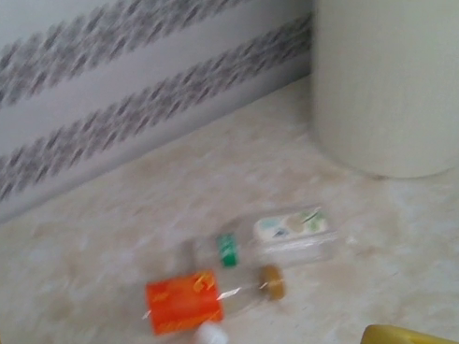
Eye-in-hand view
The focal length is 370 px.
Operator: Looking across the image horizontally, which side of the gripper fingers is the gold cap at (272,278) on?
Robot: right
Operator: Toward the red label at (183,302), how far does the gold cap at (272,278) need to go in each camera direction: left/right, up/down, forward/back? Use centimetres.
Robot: left by 9.7, down by 2.2, back by 1.7
